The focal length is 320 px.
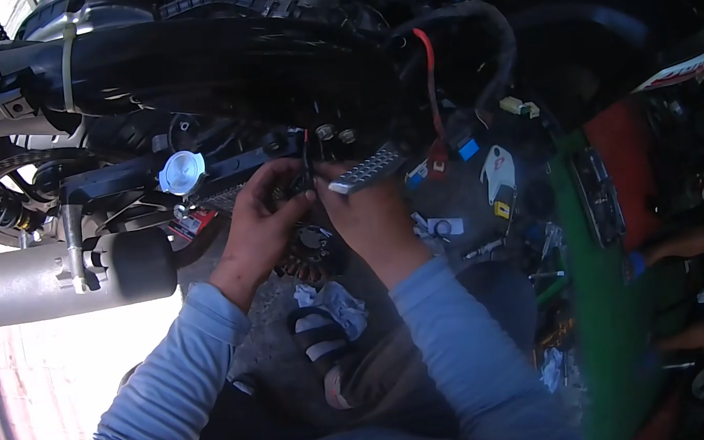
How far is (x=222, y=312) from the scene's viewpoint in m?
0.275

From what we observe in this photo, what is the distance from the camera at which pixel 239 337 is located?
29.7 cm

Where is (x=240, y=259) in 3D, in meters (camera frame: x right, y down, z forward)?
(-0.108, 0.039, 0.297)

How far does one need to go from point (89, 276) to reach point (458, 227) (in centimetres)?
79.9

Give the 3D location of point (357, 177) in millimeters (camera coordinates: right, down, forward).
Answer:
(4, -30, 228)

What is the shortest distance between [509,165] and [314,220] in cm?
72.8

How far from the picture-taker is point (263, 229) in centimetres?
30.6

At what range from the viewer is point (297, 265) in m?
0.417

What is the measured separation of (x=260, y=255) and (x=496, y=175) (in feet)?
2.500

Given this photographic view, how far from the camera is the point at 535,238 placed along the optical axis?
0.837 meters

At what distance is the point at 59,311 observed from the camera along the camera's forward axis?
0.272 meters

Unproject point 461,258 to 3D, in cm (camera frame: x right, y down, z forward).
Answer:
(28.9, 10.0, 79.4)

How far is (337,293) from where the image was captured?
0.727 m

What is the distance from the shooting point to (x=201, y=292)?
27.7 cm

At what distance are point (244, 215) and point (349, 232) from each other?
0.110 metres

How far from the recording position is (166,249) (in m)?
0.392
